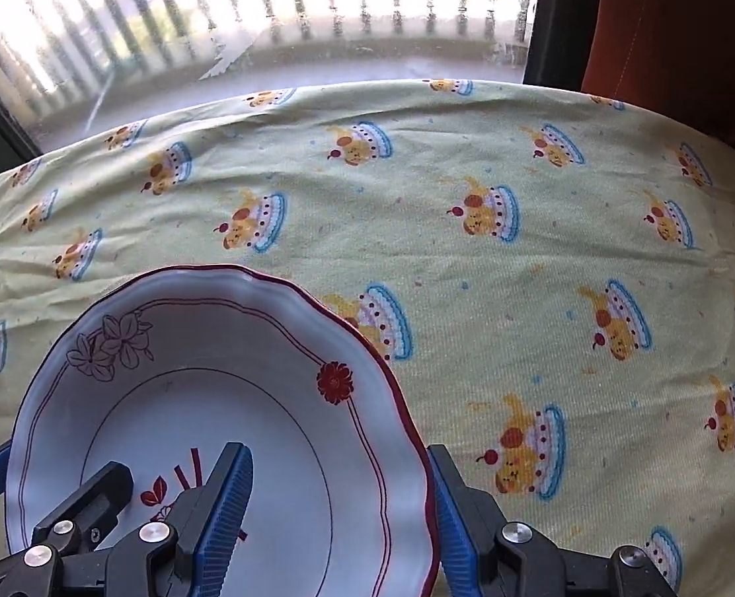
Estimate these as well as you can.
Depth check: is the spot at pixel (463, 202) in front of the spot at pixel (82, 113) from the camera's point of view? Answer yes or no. yes
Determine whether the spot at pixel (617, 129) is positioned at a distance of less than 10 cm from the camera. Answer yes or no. no
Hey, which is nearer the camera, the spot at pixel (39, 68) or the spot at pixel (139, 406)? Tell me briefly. Should be the spot at pixel (139, 406).
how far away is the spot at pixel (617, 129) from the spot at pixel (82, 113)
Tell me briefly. Straight line: 229.9 cm.
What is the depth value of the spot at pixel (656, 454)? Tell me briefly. 13.1 cm.
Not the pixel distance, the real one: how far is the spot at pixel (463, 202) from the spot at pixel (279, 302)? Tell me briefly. My estimate is 11.9 cm.
